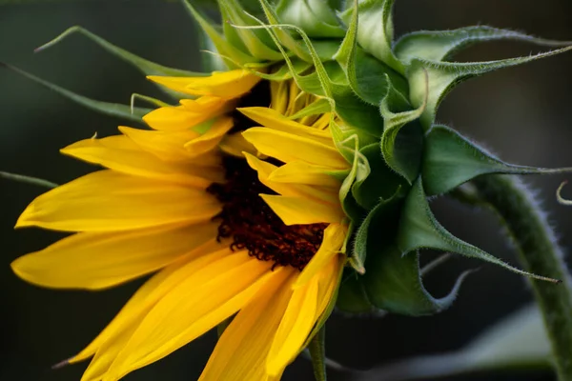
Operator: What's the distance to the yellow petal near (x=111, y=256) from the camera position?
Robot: About 327 millimeters
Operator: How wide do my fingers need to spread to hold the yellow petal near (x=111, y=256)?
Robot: About 13 millimeters
